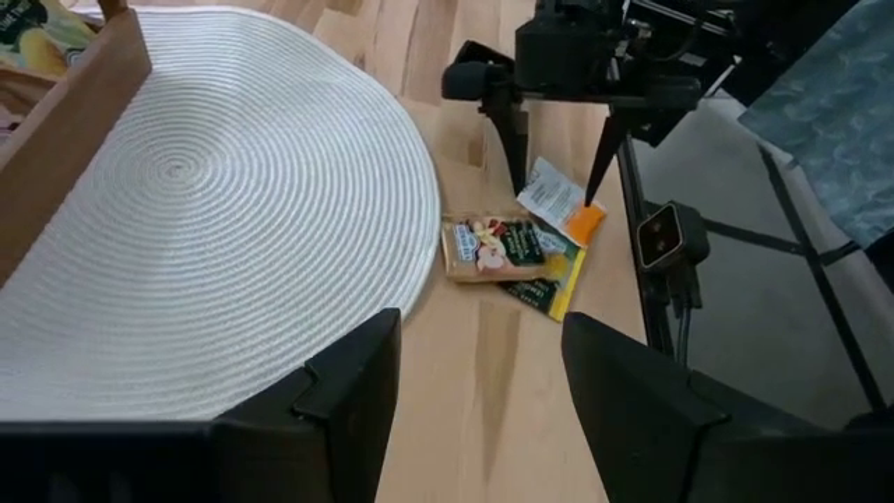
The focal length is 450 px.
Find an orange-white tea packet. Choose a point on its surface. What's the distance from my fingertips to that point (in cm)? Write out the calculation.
Where the fingertips would meet: at (491, 334), depth ≈ 11.0 cm
Orange-white tea packet: at (551, 197), depth ≈ 38.4 cm
Forward = object depth - fingertip depth = 38.4 - 11.0 = 27.4 cm
Right of the fingertips ≈ 7.6 cm
Down from the fingertips ≈ -6.8 cm
Distance = sqrt(forward^2 + right^2 + down^2) = sqrt(27.4^2 + 7.6^2 + (-6.8)^2) = 29.2 cm
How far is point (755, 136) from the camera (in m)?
2.214
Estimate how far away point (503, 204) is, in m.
0.369
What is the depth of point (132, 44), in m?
0.322
